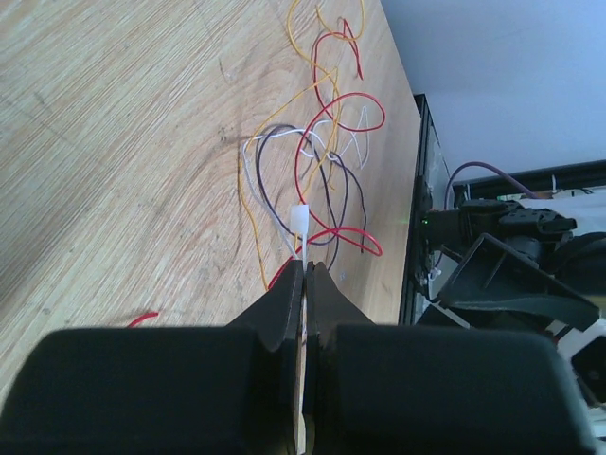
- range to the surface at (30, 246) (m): 0.137
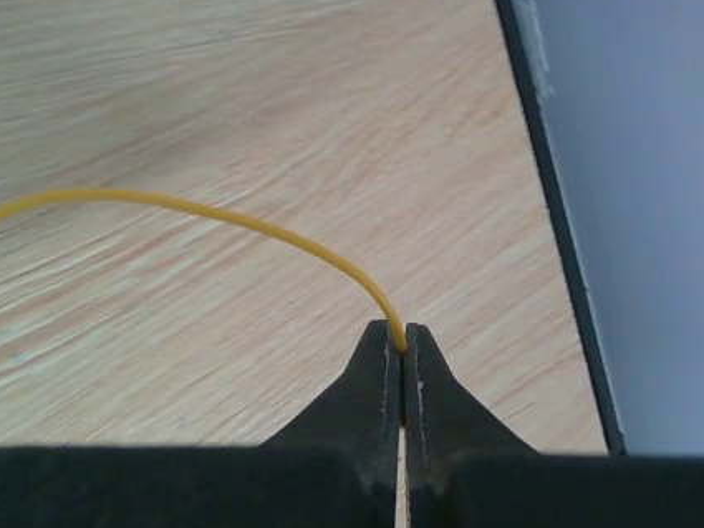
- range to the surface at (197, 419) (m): 0.205
